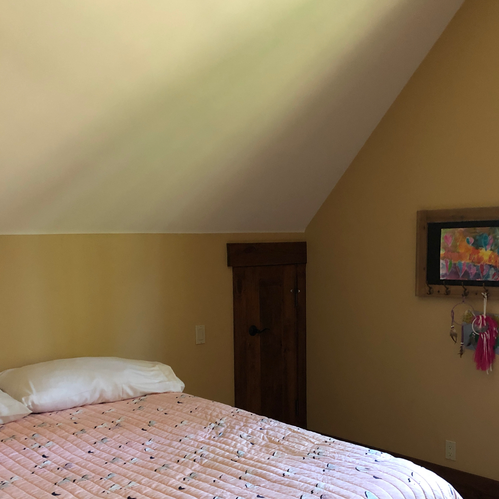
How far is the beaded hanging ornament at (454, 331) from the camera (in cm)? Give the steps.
Edge pixels: (463, 295), (460, 356)
True span: about 31.7 cm
Span in the image = sqrt((463 - 460)^2 + (356 - 295)^2) = 61 px
Focal length: about 680 px
Depth = focal length * true span / span in the image = 680 * 31.7 / 61 = 353.4 cm
